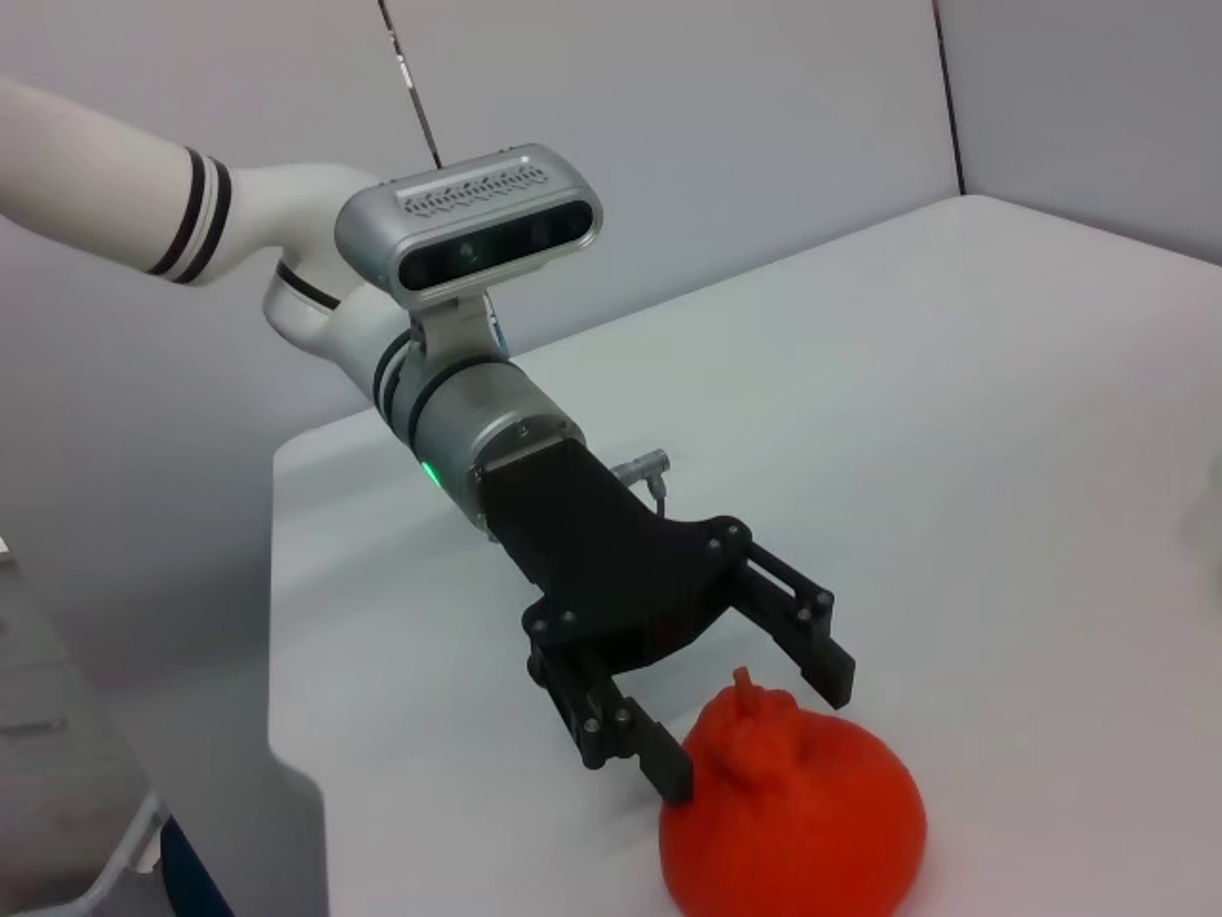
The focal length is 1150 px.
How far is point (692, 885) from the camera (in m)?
0.361
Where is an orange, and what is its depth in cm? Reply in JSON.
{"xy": [812, 824], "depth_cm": 34.9}
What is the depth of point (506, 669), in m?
0.534
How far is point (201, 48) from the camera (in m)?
0.764
